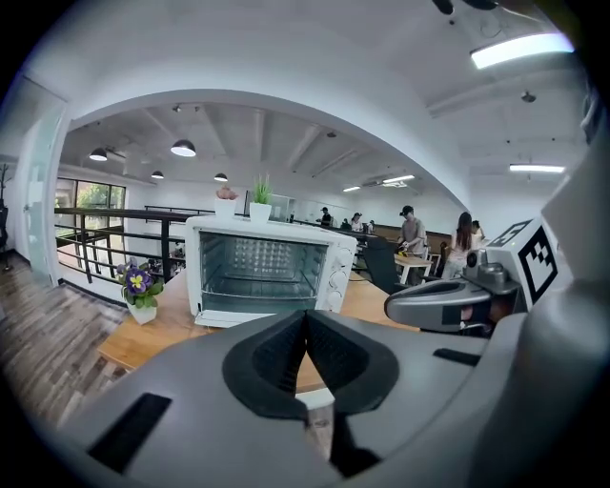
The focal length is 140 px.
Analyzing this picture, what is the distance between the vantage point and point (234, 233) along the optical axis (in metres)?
0.30

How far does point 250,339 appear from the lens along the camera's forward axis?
6.0 centimetres

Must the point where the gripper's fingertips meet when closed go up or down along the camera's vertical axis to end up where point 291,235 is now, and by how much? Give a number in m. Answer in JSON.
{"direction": "up", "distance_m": 0.066}

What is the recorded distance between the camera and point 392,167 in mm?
3887

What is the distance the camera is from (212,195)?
4848 millimetres

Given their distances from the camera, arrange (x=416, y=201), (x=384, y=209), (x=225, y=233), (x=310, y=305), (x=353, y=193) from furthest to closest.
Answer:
(x=353, y=193) > (x=384, y=209) > (x=416, y=201) > (x=310, y=305) > (x=225, y=233)

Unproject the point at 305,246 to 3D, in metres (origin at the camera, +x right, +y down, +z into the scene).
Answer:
(0.008, 0.020, 0.553)

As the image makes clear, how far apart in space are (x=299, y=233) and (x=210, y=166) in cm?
601.9

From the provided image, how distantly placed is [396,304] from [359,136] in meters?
1.96

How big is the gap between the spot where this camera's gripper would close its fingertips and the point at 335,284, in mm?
290

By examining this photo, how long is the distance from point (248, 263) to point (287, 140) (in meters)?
4.42

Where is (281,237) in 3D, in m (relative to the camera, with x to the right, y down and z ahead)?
(-0.050, -0.008, 0.326)

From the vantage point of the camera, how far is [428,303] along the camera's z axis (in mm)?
92

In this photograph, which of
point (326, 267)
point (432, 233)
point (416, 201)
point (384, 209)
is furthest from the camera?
point (384, 209)

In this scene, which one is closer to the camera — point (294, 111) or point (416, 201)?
point (294, 111)

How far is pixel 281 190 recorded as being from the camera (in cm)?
547.7

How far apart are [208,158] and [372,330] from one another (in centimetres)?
636.0

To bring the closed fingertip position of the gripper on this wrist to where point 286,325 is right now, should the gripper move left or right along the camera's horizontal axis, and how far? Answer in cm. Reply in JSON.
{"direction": "left", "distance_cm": 1.8}

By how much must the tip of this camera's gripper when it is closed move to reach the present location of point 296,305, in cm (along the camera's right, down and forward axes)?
(-2.8, 15.0, 32.0)

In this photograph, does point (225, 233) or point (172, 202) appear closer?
point (225, 233)

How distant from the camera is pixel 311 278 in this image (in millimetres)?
453

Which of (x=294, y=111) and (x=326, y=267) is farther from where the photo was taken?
(x=294, y=111)

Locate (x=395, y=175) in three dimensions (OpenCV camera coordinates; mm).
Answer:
(3132, -2239, 4167)

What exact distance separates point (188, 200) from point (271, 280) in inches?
238.72

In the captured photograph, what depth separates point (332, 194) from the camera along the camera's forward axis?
5.76 metres

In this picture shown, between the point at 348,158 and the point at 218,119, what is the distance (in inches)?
149.91

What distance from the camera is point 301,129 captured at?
3.15 m
